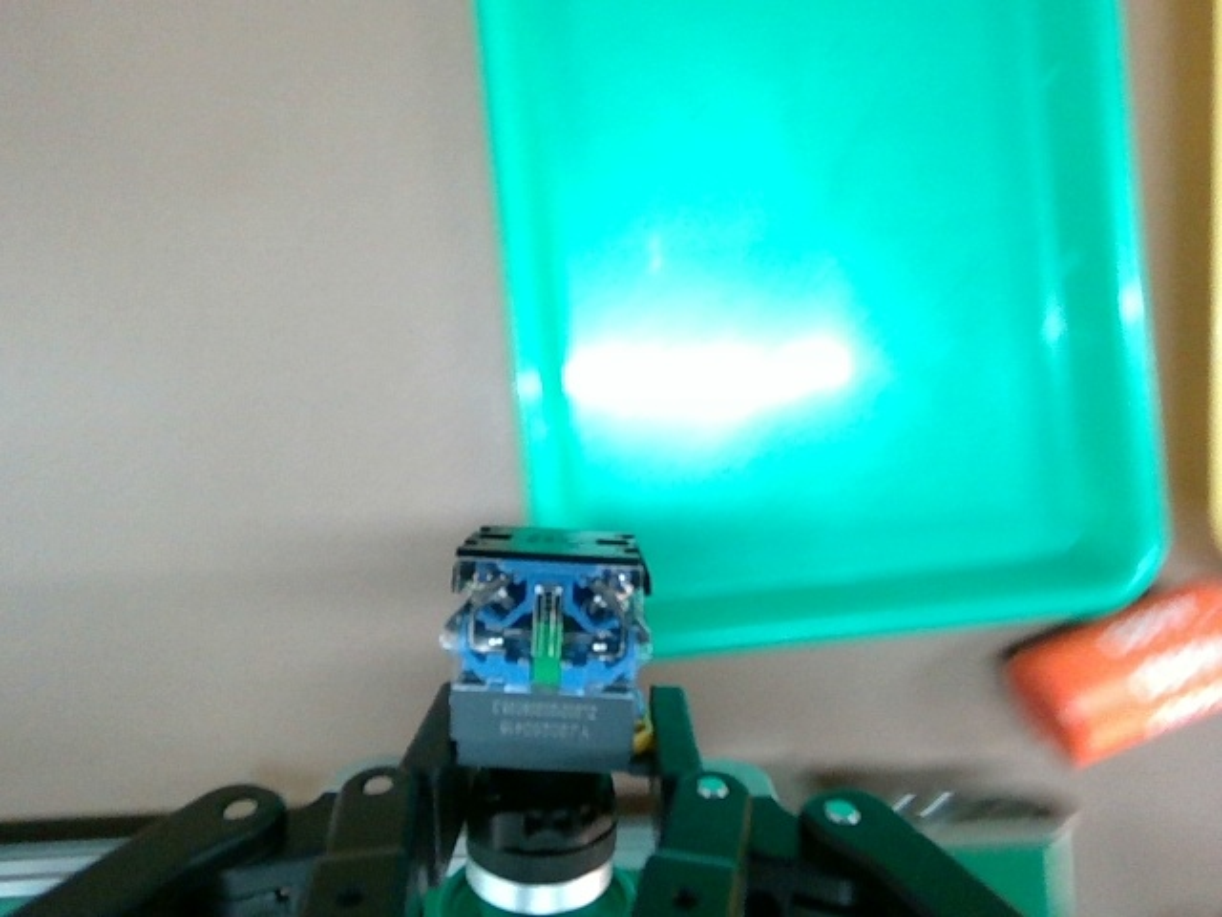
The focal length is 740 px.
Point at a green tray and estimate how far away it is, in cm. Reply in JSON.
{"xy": [821, 239], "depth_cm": 31.4}
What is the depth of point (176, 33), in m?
0.316
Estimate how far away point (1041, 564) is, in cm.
30.8
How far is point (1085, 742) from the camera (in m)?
0.282
